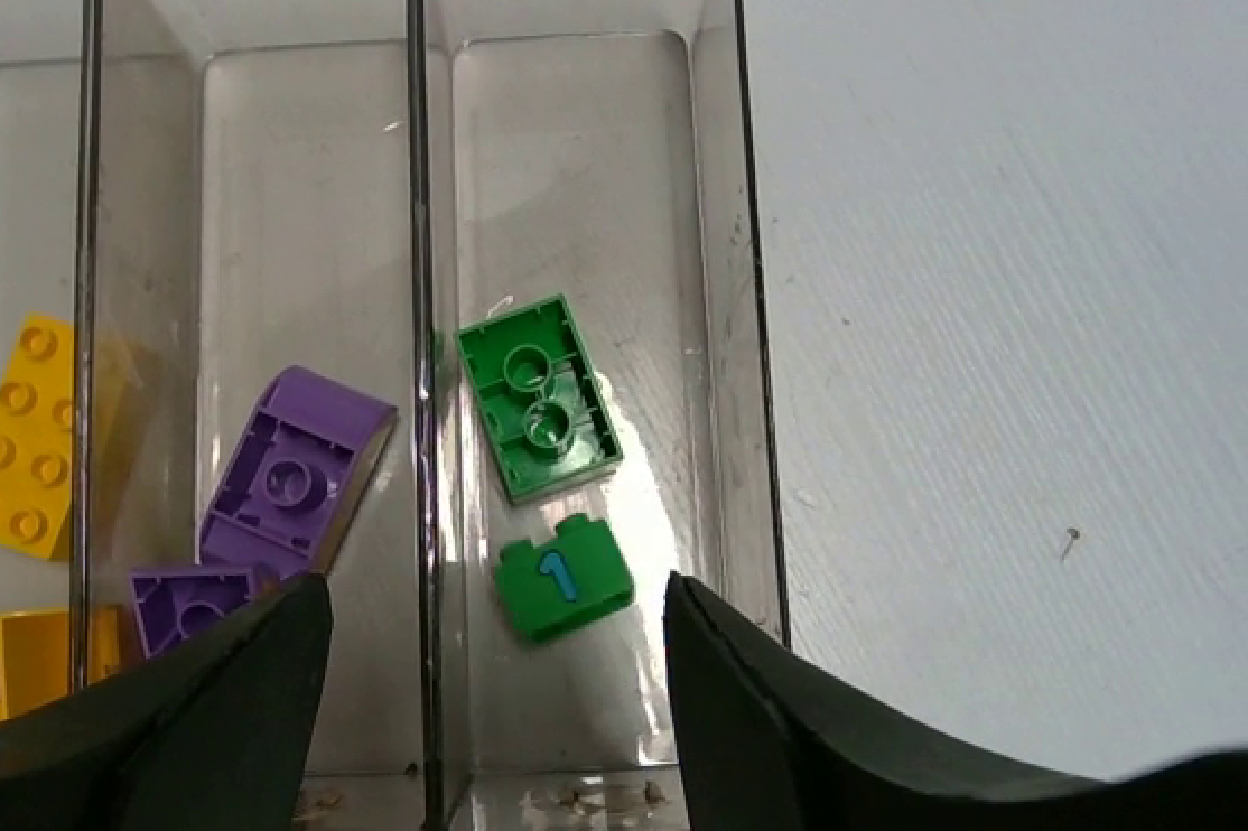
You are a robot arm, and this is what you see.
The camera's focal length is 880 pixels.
### To guard the green lego @ (527, 363) against a sideways collision with the purple lego @ (314, 440), on which side of the green lego @ (527, 363) should a bumper go, left or right?
A. left B. right
A

### If you read the photo like a line of English text, does the purple lego @ (314, 440) come before or after the middle?
A. before B. after
A

